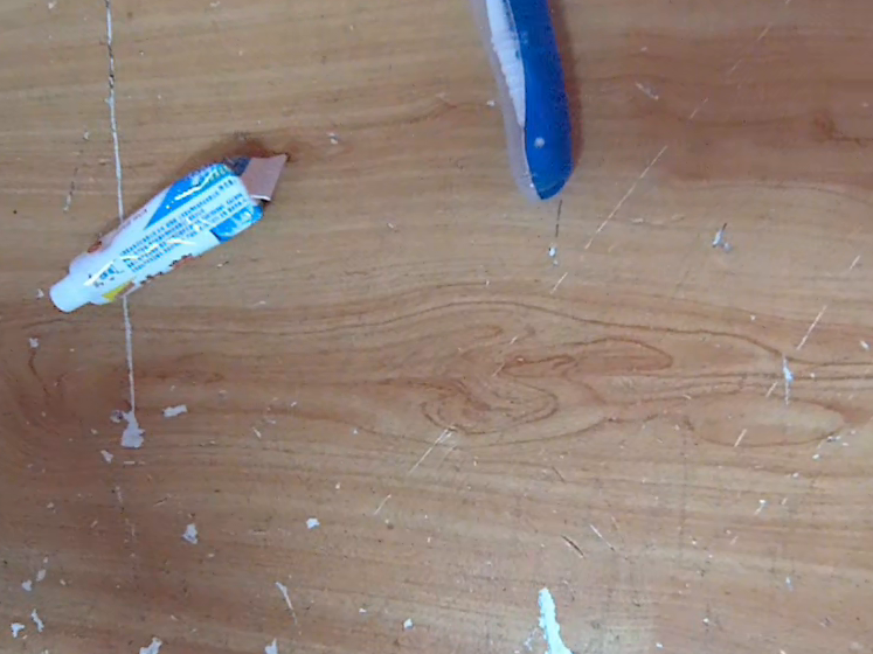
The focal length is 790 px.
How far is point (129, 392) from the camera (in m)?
0.300
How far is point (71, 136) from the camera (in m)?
0.309
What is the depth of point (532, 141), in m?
0.243
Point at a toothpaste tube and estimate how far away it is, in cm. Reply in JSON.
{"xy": [208, 207], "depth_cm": 27.0}
